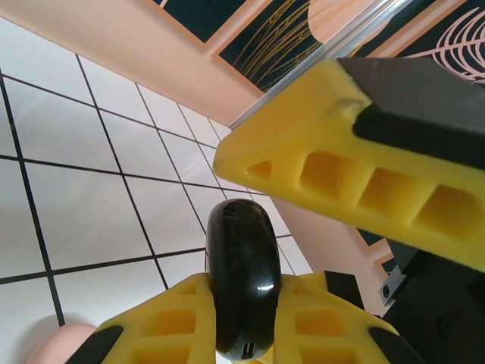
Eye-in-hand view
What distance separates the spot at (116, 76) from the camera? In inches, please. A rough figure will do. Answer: 18 inches.
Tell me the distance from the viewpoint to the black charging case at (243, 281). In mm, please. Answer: 73 millimetres.
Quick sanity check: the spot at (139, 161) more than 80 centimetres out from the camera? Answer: No.
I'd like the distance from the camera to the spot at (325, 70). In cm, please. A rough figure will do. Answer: 7 centimetres.
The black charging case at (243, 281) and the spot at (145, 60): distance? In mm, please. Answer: 507 millimetres.
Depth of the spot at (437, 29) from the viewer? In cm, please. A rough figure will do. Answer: 61 centimetres.
